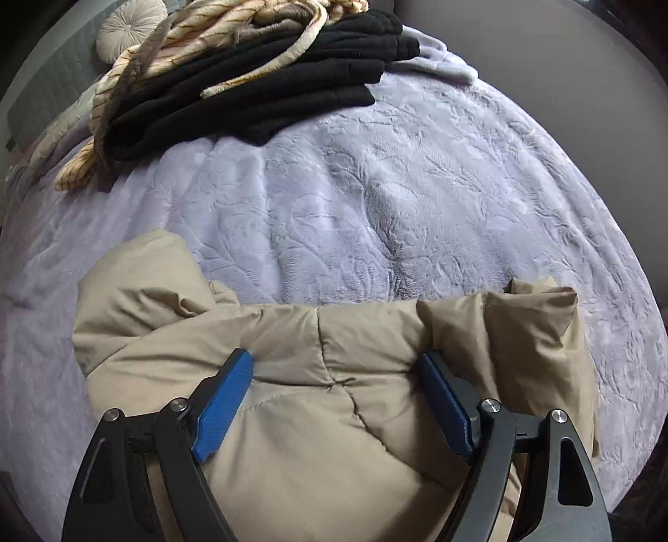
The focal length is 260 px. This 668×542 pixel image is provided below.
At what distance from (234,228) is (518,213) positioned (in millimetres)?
267

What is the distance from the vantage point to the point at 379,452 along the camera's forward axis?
0.09 meters

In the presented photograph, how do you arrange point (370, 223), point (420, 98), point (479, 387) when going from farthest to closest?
point (420, 98) > point (370, 223) > point (479, 387)

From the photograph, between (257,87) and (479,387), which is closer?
(479,387)

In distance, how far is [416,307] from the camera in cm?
13.1

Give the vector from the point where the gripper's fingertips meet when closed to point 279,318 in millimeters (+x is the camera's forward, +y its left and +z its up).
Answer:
(-4, 28, 18)

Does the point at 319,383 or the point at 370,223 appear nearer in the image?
the point at 319,383

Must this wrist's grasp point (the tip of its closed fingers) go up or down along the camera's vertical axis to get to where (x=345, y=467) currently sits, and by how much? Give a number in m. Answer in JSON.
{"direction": "down", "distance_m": 0.038}

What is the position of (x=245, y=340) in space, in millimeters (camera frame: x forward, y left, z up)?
(124, 46, -28)

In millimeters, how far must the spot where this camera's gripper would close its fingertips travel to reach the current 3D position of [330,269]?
70

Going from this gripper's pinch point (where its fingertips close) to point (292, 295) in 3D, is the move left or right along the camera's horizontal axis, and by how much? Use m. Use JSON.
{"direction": "left", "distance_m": 0.030}

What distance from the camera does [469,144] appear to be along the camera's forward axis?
0.798ft

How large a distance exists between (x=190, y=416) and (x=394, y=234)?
18.2 centimetres

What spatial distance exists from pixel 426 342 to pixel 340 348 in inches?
1.68

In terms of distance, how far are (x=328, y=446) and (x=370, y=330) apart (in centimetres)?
5.7

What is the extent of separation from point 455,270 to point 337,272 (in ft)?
0.30

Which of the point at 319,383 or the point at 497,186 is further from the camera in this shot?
the point at 497,186

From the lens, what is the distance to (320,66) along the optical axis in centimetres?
23.1

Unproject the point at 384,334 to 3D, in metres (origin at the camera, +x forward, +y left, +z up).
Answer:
(0.121, -0.023, -0.024)

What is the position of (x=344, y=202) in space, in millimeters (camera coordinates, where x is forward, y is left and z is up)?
(212, -7, 70)

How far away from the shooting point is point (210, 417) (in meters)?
0.07

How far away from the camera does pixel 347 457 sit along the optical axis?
89 millimetres

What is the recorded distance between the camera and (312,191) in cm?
21.3

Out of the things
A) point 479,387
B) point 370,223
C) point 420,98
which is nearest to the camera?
point 479,387

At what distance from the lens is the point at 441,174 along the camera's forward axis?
8.74 inches

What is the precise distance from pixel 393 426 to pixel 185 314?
0.12 metres

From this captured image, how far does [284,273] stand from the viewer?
0.586 feet
